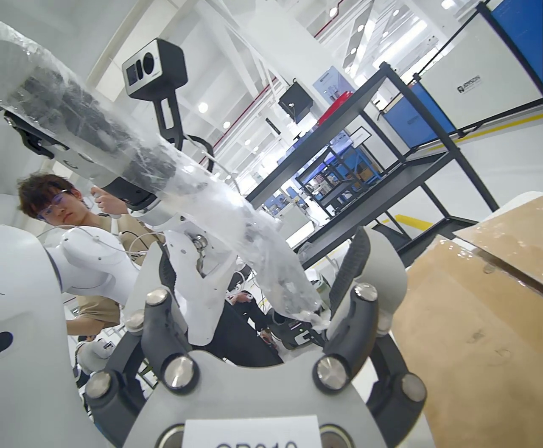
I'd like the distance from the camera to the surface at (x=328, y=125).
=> 25.7 in.
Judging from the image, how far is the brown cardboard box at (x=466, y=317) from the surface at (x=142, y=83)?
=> Approximately 14.8 in.
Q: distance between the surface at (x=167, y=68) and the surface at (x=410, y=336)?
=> Roughly 14.4 in.
